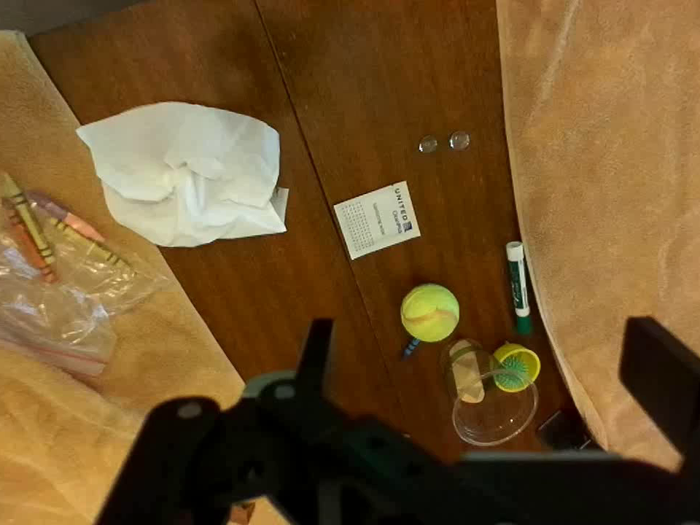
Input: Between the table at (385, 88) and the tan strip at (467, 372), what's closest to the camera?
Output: The table sits closer.
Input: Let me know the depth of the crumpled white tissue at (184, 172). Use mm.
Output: 496 mm from the camera.
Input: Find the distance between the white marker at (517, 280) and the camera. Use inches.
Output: It's roughly 23.9 in from the lens.
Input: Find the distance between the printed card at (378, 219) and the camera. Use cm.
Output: Depth: 56.5 cm.
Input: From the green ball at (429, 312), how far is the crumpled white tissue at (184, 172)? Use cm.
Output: About 27.7 cm apart.
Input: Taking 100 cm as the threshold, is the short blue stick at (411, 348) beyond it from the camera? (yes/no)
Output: no
